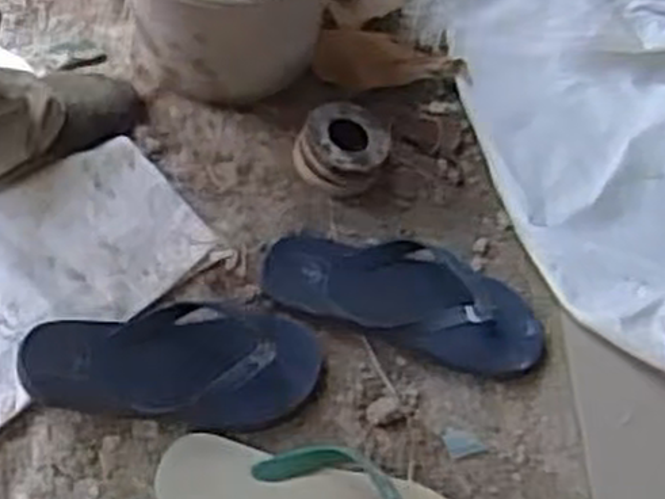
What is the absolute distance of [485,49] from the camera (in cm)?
114.2

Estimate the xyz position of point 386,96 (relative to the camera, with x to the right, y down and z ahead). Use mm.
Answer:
(56, -160, 1108)

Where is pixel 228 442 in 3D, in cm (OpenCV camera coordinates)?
(-8.6, 15.7, 87.5)

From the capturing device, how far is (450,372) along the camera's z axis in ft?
3.155

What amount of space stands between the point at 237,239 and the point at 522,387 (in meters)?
0.287

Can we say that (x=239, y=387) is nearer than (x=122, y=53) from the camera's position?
Yes

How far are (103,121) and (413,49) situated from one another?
1.164 feet

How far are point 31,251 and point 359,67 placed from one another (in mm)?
407

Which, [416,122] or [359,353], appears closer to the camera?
[359,353]

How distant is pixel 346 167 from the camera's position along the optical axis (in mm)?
1003

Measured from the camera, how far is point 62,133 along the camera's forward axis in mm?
984

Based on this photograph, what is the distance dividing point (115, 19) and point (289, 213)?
31.3 cm

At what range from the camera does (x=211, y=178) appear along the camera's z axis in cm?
101.8

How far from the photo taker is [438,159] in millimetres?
1093

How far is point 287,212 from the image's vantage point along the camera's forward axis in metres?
1.017

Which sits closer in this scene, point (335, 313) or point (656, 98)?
point (335, 313)

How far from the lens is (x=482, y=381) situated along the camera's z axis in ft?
3.134

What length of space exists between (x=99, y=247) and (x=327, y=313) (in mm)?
217

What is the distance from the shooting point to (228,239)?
0.989 metres

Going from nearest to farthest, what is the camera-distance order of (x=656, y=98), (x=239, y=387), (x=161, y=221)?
(x=239, y=387) → (x=161, y=221) → (x=656, y=98)

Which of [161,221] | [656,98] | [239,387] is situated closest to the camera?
[239,387]

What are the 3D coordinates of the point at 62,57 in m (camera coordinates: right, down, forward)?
(-0.285, -0.202, 1.088)

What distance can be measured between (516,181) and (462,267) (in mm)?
117
